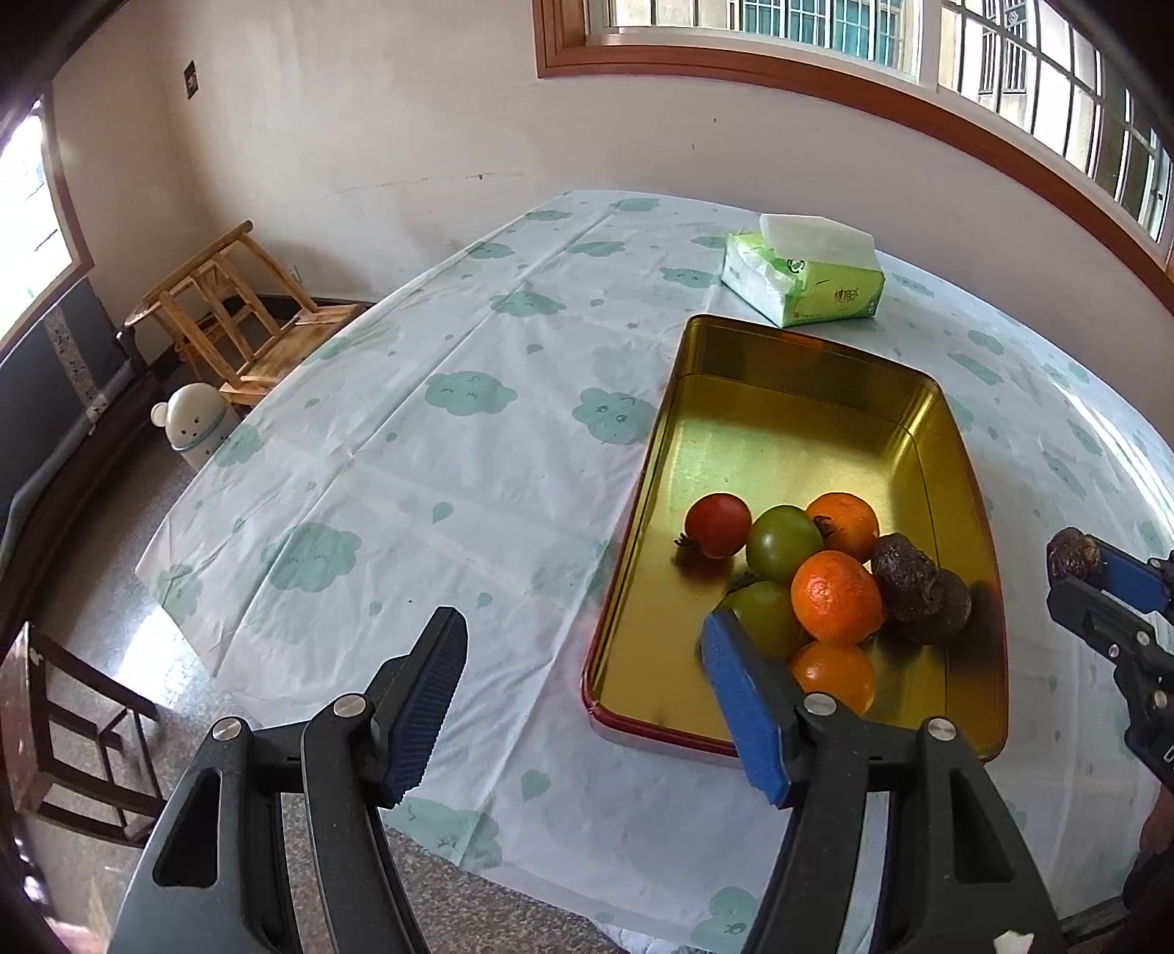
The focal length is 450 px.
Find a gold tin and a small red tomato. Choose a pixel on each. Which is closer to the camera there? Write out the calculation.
Gold tin: pixel (768, 415), depth ≈ 26.9 cm
Small red tomato: pixel (719, 521), depth ≈ 19.3 cm
Comparison: 19.3 < 26.9
Closer to the camera: small red tomato
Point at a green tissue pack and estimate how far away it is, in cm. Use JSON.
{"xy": [792, 289], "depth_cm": 30.7}
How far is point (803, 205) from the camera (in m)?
0.639
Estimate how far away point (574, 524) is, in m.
0.227
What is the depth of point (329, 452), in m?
0.268
